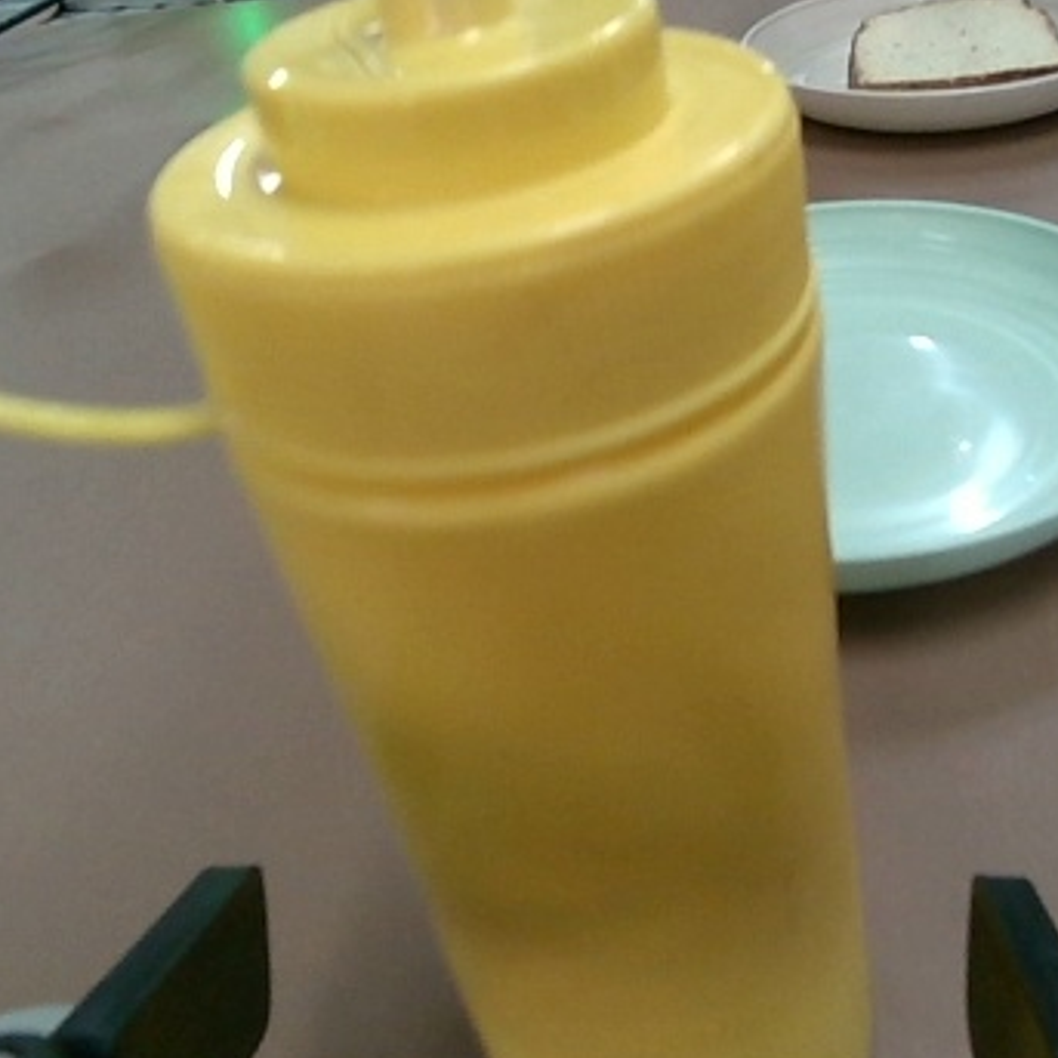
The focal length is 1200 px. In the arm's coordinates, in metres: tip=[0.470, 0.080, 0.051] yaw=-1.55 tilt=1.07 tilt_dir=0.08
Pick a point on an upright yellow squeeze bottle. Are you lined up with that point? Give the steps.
Upright yellow squeeze bottle: pixel (553, 615)
Going straight down, the gripper lands at: (632, 899)
Error right in the image ≈ 0.005 m, ignoring height (the point only appears left of the landing spot because of the viewpoint)
Error up in the image ≈ -0.019 m, ignoring height (the point only appears above the landing spot because of the viewpoint)
Image right, in the arm's axes = (cos(yaw), sin(yaw)) = (cos(-1.55), sin(-1.55)) = (0.021, -1.000)
Image up, in the arm's axes = (-sin(yaw), cos(yaw)) = (1.000, 0.021)
Move = error right × image right + error up × image up = 0.005 × (0.021, -1.000) + (-0.019) × (1.000, 0.021) = (-0.019, -0.005) m
Target = tip + move = (0.470, 0.080) + (-0.019, -0.005) = (0.451, 0.075) m
Distance to move = √((-0.019)² + (-0.005)²) = 0.01965 m
Lined up (within 0.02 m)? 0.01965 < 0.02, so yes
